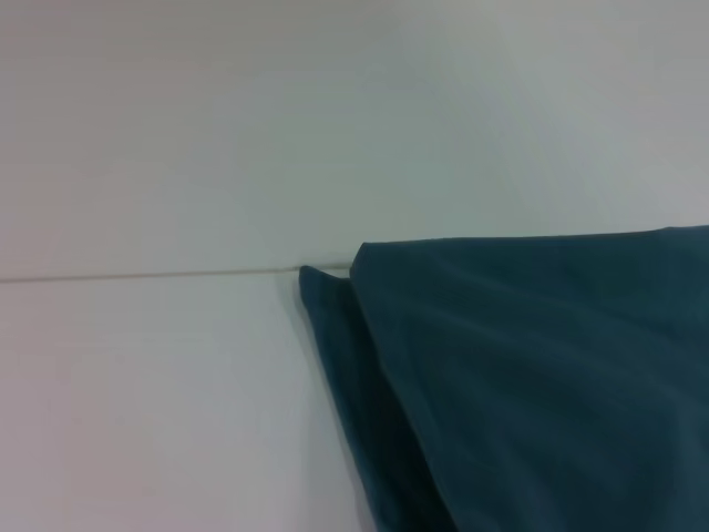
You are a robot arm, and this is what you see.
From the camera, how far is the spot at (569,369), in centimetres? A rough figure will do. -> 31
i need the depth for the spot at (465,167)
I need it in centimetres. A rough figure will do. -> 43
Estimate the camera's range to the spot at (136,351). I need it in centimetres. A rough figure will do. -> 27
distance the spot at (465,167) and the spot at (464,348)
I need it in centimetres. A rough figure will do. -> 16
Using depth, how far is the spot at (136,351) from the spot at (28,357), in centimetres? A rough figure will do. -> 4
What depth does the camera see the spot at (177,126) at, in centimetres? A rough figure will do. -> 39
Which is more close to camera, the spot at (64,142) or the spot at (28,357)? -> spot at (28,357)
